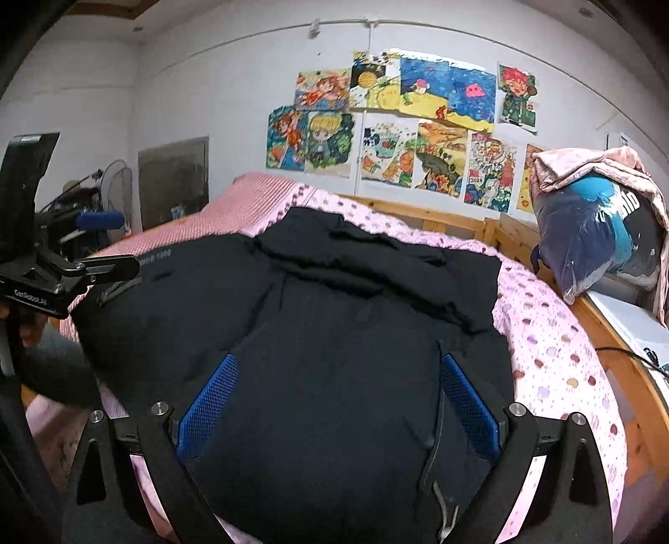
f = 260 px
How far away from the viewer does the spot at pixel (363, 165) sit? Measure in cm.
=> 117.1
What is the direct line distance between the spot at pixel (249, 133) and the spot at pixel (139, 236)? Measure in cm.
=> 107.8
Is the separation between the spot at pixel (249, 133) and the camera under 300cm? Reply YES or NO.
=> YES
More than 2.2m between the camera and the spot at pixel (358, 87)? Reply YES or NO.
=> NO
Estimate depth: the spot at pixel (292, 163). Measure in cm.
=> 126.0
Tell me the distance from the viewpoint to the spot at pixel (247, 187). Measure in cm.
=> 71.2
